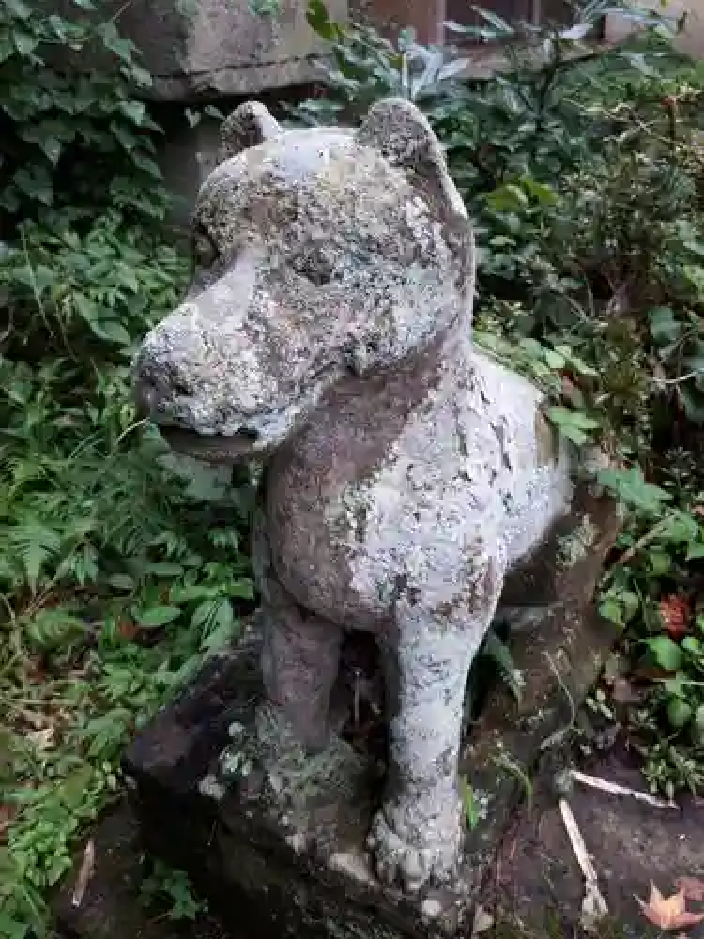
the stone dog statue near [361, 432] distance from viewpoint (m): 1.19
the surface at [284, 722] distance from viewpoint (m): 1.42
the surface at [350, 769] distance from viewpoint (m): 1.43
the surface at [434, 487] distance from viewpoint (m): 1.21
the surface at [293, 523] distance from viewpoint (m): 1.23
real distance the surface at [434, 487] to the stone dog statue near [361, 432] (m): 0.08
